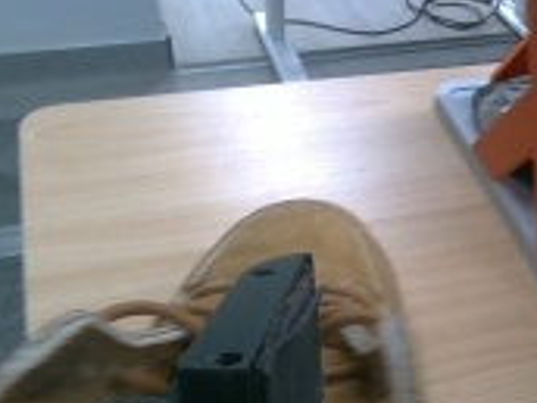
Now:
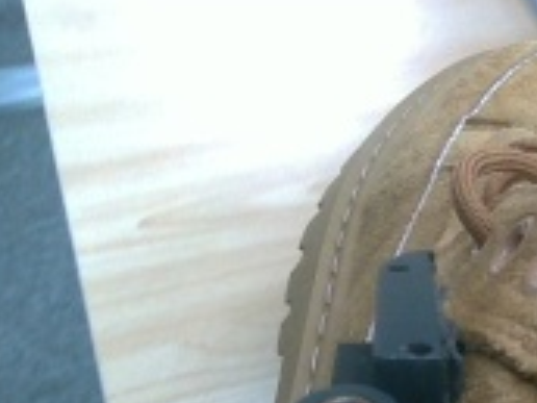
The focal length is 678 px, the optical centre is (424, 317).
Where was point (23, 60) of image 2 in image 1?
hidden
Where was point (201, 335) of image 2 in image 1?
out of view
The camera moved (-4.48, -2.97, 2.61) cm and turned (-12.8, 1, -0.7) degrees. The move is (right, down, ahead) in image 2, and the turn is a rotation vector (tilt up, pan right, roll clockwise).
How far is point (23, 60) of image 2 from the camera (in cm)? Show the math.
Same point in image 1: hidden, so can't triangulate
Depth by eye ≈ 110.3 cm
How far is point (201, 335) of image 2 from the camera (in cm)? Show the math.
Same point in image 1: out of view, so can't triangulate
Depth by eye ≈ 26.6 cm
